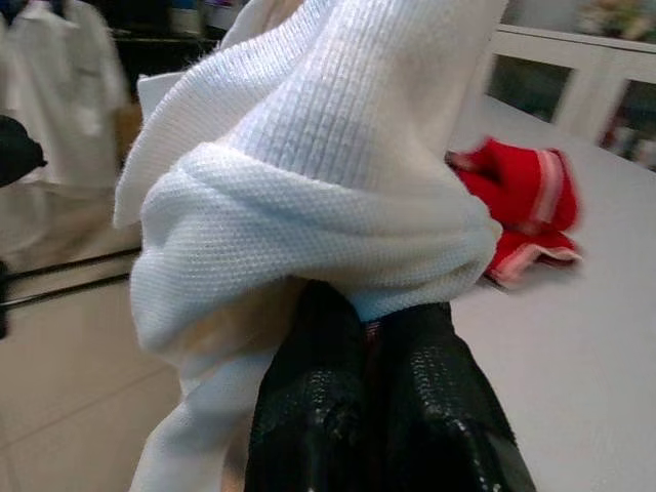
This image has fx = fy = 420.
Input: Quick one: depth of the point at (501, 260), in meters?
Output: Somewhere near 0.360m.
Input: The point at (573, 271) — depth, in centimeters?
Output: The camera is 39.3cm from the point at (573, 271).
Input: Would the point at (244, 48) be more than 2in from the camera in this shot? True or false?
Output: true
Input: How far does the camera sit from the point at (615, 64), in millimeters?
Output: 978mm, roughly.
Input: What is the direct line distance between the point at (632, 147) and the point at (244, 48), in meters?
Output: Around 1.270m, point to point.
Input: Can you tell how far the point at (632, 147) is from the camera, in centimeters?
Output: 104.4cm from the camera.
